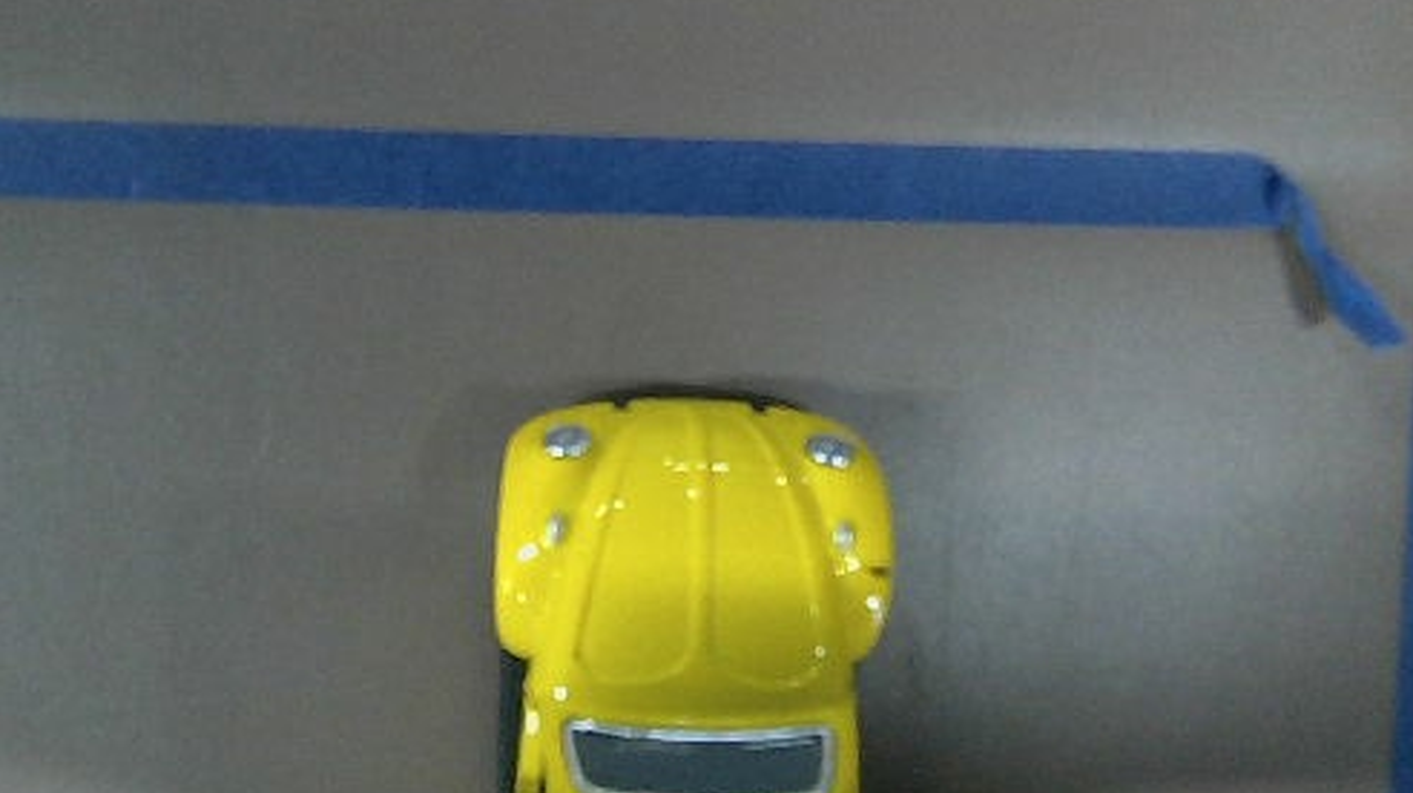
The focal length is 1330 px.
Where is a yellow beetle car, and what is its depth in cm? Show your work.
Position in the image: (696, 627)
Edges: (515, 739), (860, 739)
Size in the image = 860 − 515 = 345 px
Real size ≈ 3.8 cm
Distance from the camera = focal length × real size ÷ size in the image = 1330 × 3.8 ÷ 345 = 14.6 cm
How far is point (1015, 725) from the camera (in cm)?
18.5
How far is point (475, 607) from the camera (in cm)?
18.1
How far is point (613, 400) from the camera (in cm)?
17.9
